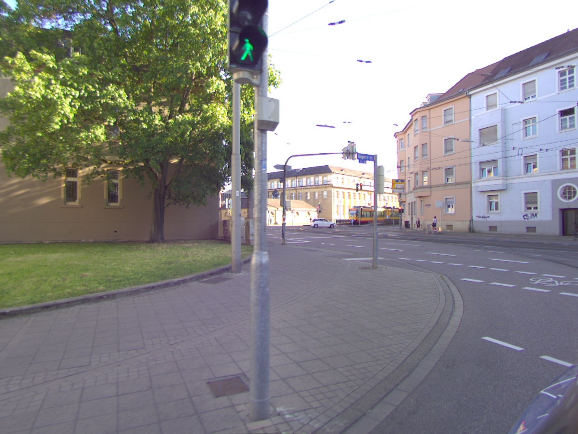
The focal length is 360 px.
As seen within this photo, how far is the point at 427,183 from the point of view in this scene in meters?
45.7

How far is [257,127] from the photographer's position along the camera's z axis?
2.80 m

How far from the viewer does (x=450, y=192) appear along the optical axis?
141ft

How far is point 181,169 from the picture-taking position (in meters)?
18.7

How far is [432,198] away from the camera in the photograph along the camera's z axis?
45.2 m

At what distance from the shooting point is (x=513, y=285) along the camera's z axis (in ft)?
27.1

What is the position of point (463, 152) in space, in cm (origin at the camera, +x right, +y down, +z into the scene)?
(1936, -688, 4141)

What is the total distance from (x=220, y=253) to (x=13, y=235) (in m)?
14.0

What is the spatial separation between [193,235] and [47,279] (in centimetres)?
1572

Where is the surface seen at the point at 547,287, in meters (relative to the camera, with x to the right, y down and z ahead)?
(5.49, 1.44, 8.09)

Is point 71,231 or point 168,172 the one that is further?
point 168,172

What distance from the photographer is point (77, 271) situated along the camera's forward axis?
8859mm

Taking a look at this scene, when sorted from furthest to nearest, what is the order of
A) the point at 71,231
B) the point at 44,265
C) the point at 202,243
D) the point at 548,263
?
the point at 71,231 > the point at 202,243 > the point at 548,263 > the point at 44,265

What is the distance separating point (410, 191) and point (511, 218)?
18679mm

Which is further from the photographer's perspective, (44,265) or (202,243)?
(202,243)

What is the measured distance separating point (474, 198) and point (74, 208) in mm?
38257

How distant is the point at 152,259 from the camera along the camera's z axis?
11.5 meters

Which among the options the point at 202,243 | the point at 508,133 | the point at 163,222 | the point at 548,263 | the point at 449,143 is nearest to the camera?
the point at 548,263

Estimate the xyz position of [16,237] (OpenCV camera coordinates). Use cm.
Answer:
(-1518, 112, 1896)

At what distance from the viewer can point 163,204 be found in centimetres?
2246

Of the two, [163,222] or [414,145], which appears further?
[414,145]

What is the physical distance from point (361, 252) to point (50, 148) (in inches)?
526

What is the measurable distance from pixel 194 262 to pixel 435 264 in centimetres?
768
